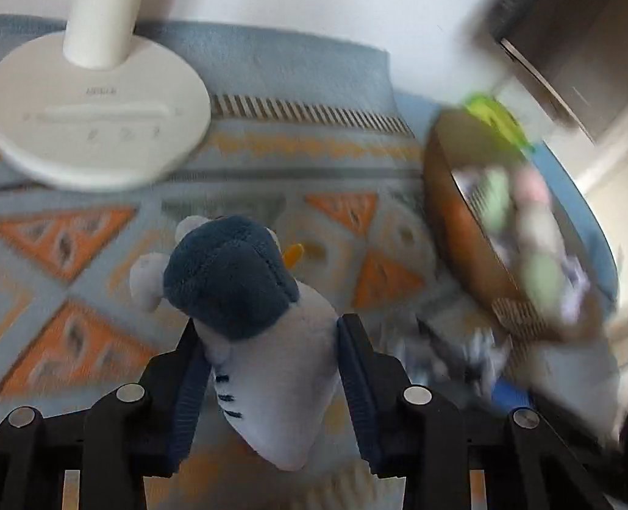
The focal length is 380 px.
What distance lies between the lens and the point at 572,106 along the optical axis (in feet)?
1.885

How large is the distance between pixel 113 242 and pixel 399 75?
0.448 m

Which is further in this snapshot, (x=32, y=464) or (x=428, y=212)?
(x=428, y=212)

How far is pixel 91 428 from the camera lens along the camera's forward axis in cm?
5.9

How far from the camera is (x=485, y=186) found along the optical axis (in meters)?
0.277

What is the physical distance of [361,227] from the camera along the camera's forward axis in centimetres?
28.1

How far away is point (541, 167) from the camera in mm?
598

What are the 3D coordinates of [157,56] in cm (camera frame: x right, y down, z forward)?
(-11.5, -14.9, 23.6)

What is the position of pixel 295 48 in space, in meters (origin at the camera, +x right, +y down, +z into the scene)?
(-0.015, -0.214, 0.348)

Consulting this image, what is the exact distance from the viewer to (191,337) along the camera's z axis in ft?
0.328

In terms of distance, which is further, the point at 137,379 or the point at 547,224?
the point at 547,224

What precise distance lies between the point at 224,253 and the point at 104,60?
0.646ft

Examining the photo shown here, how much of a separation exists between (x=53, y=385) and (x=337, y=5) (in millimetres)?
402

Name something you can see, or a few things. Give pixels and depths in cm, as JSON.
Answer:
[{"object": "plush bird", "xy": [250, 307], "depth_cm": 10.2}, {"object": "white desk lamp", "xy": [96, 119], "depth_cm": 18.1}]

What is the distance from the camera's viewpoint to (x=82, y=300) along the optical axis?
0.149 meters

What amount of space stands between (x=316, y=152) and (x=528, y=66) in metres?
0.341

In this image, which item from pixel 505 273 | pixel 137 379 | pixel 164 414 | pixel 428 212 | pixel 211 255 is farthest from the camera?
pixel 428 212

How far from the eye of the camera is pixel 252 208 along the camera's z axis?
0.233 metres
